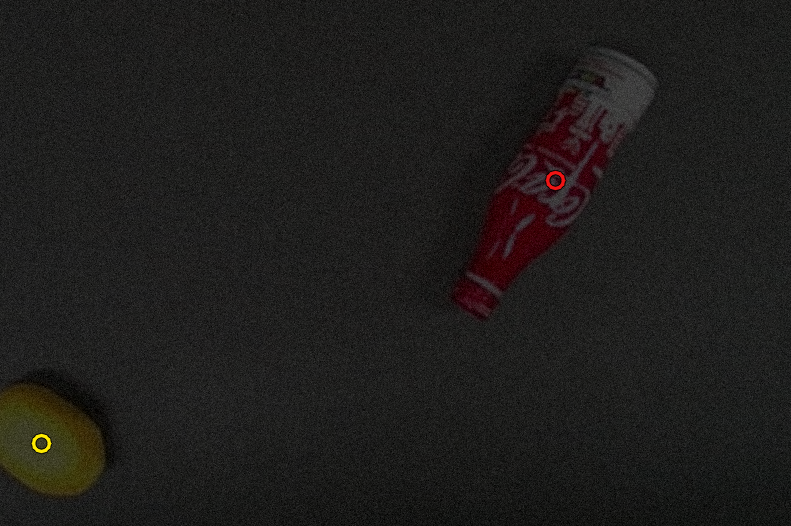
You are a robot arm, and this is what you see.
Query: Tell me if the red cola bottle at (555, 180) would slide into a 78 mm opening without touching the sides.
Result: Yes.
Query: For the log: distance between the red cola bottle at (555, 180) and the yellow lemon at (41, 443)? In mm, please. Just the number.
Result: 366
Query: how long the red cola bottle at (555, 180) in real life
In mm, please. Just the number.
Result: 200
